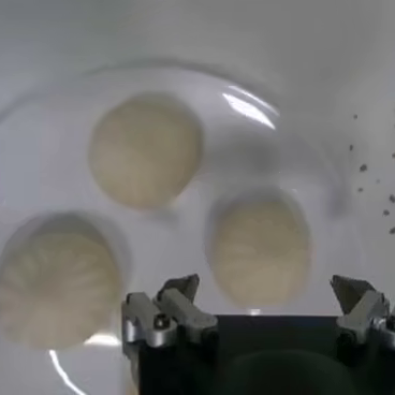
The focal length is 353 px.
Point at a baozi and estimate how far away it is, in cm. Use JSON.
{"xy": [259, 250], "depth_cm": 28.9}
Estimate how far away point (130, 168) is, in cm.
27.5
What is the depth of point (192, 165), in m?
0.283
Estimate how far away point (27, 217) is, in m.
0.258
